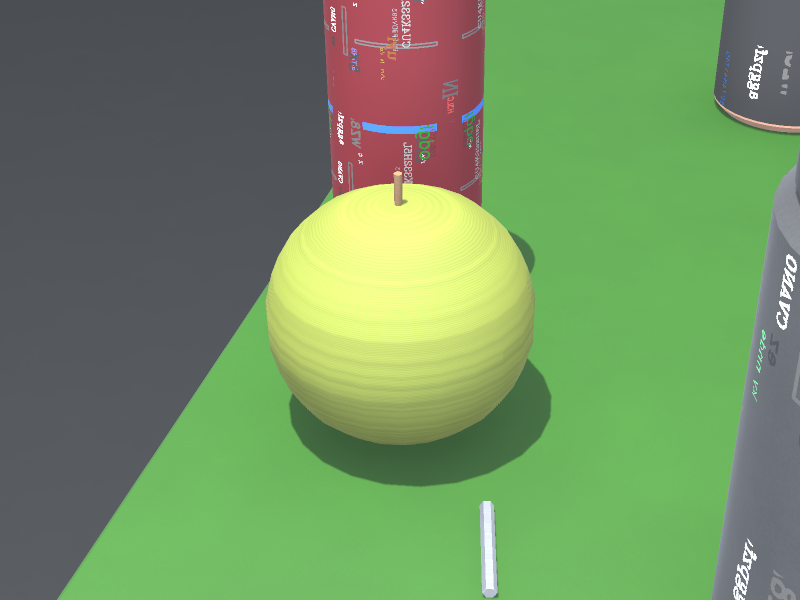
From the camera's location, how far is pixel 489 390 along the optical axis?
39.0cm

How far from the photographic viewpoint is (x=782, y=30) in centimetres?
57.4

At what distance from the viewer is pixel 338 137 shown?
0.443m

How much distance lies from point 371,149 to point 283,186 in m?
1.434

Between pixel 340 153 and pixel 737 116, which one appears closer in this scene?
pixel 340 153

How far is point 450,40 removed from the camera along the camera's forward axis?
16.34 inches

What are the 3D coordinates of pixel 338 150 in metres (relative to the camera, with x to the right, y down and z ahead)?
(-0.021, -0.051, 0.446)

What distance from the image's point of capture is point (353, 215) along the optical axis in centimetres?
38.9

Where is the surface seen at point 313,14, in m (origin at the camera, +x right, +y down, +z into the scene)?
(-0.159, -0.523, 2.414)

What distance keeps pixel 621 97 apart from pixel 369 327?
1.010 ft

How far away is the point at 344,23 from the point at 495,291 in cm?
10.2

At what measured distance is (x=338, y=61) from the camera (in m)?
0.426

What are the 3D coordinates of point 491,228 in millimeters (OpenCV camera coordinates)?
(27, -21, 395)

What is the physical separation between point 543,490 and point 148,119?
1.738 metres

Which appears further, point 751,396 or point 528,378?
point 528,378

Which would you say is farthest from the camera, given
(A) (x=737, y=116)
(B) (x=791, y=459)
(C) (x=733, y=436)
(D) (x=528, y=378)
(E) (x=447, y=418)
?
(A) (x=737, y=116)

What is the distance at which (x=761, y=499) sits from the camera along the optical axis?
0.990ft

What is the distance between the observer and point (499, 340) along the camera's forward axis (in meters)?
0.383

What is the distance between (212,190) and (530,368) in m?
1.441

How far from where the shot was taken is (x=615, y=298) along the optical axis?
48.8 centimetres

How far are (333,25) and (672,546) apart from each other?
0.630 feet

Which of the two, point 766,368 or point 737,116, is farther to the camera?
point 737,116

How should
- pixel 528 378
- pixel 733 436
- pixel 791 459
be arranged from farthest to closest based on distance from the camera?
1. pixel 528 378
2. pixel 733 436
3. pixel 791 459
